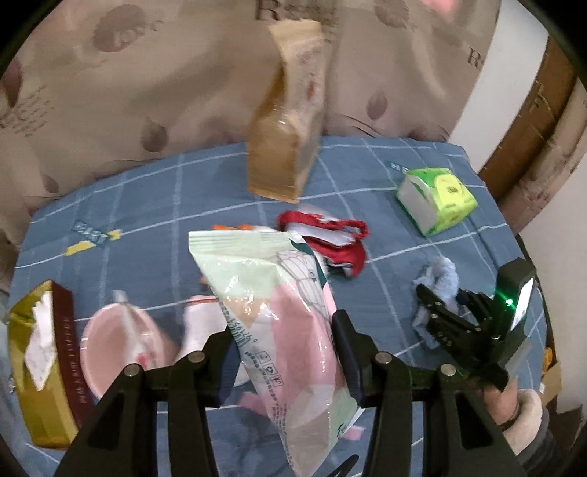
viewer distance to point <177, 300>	0.240 m
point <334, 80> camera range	0.315 m
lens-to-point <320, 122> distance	0.339 m
